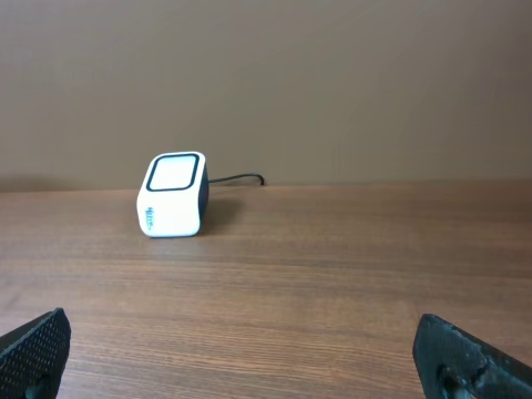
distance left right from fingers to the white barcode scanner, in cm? left: 9.8
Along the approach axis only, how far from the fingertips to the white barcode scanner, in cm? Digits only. 37.8
